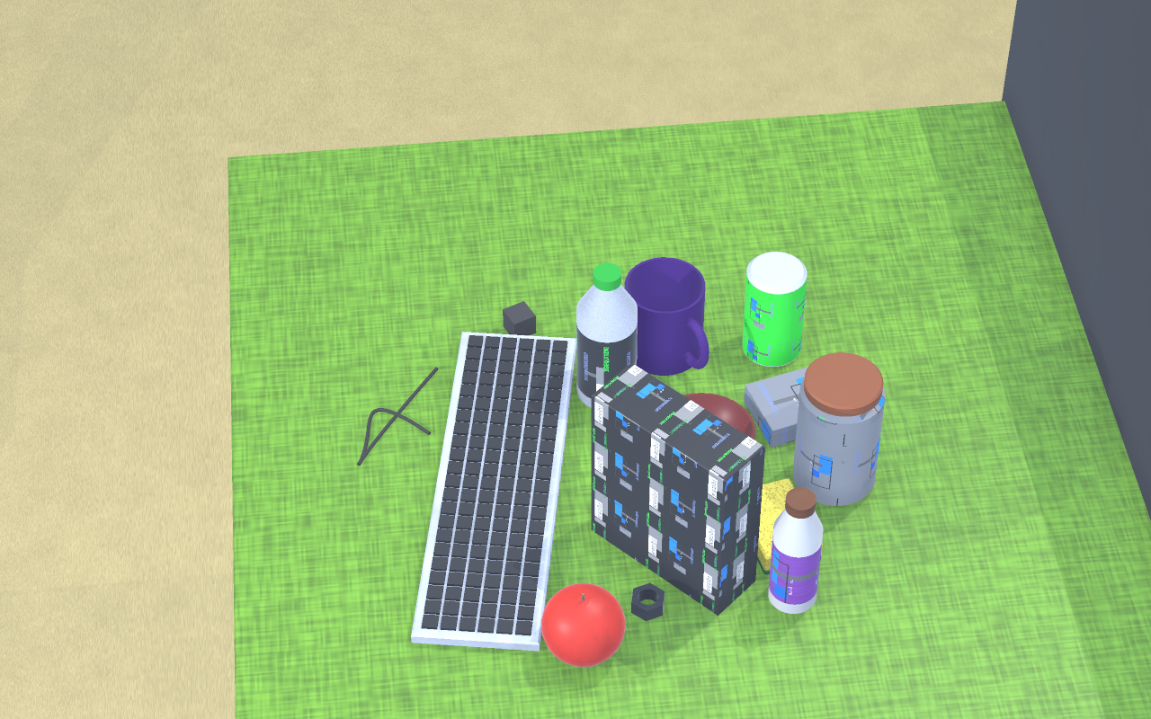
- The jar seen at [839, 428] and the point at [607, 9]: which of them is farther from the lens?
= point at [607, 9]
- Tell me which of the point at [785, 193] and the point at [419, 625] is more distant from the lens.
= point at [785, 193]
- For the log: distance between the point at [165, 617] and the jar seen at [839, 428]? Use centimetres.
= 141
